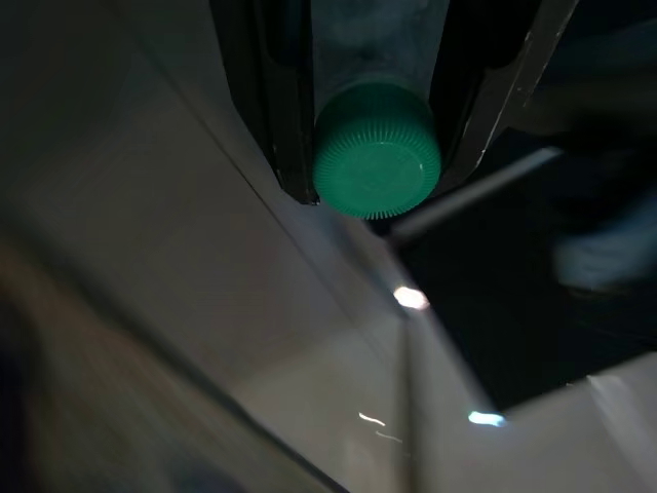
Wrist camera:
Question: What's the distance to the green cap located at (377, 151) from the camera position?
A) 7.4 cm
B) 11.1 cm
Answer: A)

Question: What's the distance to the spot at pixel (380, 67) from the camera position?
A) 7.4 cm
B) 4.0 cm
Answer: A)

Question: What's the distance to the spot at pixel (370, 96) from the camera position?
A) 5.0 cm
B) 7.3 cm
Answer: B)

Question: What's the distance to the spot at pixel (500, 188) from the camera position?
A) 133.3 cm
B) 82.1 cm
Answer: B)

